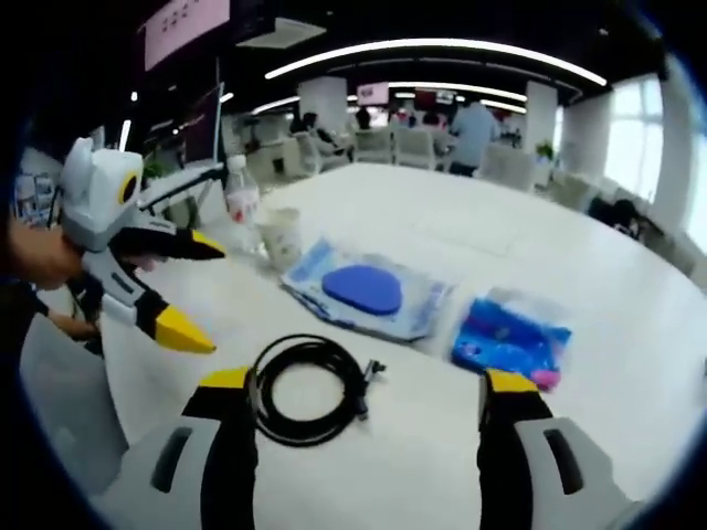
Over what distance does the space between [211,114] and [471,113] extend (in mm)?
2448

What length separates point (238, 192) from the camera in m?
0.34

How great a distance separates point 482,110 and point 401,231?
2.42 meters

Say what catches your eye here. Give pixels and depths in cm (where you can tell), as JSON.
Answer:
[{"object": "coiled black cable", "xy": [312, 387]}, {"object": "paper cup", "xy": [282, 235], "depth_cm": 31.8}, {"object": "small blue crinkly packet", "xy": [510, 335], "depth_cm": 20.8}, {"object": "clear plastic bottle", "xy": [240, 199]}]

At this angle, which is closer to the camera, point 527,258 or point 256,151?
point 527,258

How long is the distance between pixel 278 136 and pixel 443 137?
12.520ft

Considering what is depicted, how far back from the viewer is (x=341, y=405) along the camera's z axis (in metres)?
0.18

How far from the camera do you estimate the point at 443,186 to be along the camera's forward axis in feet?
2.42

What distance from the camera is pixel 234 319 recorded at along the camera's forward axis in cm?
26.8

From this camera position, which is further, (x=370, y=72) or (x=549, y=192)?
(x=370, y=72)

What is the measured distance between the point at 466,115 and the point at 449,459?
2.73m

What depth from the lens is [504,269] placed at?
1.118ft

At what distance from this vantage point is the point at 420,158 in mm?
2288

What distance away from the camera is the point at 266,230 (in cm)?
31.1

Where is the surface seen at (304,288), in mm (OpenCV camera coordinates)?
(-79, 27, 306)

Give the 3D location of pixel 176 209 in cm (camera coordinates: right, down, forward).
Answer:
(-152.8, -48.6, 141.1)

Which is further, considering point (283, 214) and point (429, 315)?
point (283, 214)

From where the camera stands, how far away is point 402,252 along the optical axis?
38.9cm
